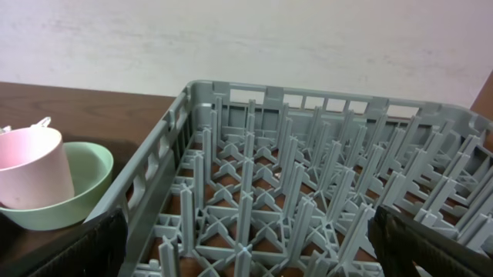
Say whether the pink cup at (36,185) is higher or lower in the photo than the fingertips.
higher
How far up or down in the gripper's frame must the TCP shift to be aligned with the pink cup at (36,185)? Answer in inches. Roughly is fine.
3 inches down
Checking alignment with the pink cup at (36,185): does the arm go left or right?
left
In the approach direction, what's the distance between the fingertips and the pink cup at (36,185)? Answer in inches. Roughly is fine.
5 inches
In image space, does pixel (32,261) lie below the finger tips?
yes
